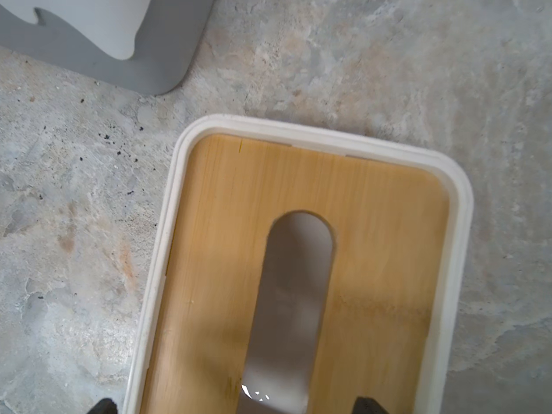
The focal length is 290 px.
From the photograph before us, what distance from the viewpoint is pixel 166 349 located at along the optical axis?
123 millimetres

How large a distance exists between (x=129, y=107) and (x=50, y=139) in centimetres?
5.8

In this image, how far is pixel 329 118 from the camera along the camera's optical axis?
0.648 feet

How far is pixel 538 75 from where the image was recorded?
0.681ft

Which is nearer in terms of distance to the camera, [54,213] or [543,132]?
[54,213]

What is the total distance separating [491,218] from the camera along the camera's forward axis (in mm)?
194

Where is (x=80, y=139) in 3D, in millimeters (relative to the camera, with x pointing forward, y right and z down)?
(187, -131, -42)

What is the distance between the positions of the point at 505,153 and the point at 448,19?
0.274ft

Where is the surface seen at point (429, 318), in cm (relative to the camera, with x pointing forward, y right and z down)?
(13.0, 6.3, 4.5)

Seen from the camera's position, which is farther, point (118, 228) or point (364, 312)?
point (118, 228)

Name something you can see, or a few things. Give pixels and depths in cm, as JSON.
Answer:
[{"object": "bamboo-tan slotted lid", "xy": [369, 245], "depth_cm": 13.4}]

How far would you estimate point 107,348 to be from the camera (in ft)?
0.548

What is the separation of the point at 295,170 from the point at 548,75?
0.175m

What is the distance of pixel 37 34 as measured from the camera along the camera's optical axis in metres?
0.150

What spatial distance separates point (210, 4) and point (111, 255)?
0.163 meters

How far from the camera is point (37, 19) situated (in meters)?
0.131

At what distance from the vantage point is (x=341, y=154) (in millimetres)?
137

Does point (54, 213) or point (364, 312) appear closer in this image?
point (364, 312)
